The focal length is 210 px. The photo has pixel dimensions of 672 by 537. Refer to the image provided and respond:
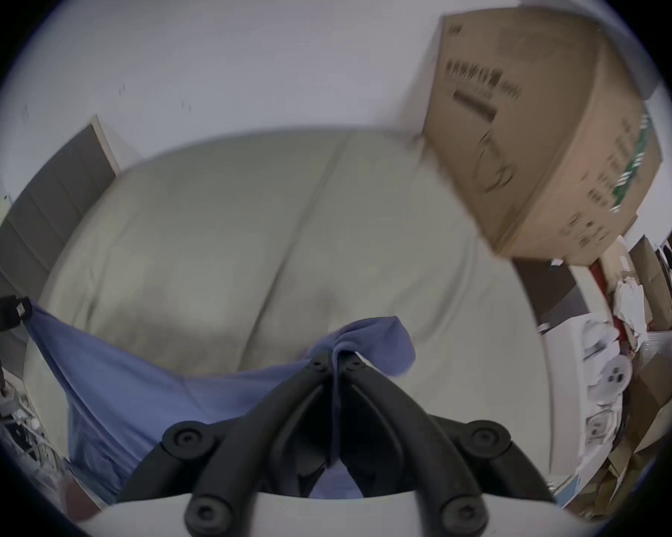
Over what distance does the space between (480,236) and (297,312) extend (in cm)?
37.9

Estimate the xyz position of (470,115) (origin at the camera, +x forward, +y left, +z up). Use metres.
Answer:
(0.358, -0.331, 0.372)

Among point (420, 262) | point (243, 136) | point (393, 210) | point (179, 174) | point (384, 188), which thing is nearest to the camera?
point (420, 262)

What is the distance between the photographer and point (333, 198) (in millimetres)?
400

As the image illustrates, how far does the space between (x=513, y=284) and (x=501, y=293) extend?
4.4 cm

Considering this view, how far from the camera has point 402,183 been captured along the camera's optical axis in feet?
1.47

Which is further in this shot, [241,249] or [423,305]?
[241,249]

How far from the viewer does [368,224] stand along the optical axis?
364 millimetres

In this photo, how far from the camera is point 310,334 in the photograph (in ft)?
0.83

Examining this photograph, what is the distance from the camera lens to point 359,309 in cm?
27.5

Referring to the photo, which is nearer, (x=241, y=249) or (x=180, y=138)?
(x=241, y=249)

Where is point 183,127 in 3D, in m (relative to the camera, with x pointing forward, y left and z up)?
(0.597, 0.630, 0.583)

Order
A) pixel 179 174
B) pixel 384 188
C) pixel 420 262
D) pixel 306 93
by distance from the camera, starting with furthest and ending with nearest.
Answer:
1. pixel 306 93
2. pixel 179 174
3. pixel 384 188
4. pixel 420 262

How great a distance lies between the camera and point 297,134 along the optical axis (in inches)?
23.83

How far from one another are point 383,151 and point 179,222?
55.5 centimetres

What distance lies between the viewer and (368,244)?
337 mm

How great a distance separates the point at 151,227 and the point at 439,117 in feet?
2.84

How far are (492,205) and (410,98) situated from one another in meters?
0.53

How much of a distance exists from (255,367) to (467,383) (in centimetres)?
26.9

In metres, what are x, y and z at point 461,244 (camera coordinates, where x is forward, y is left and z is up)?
(0.349, -0.232, 0.044)

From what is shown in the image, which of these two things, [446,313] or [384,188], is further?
[384,188]

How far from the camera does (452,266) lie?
12.56 inches

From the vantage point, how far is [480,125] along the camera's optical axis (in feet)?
1.09
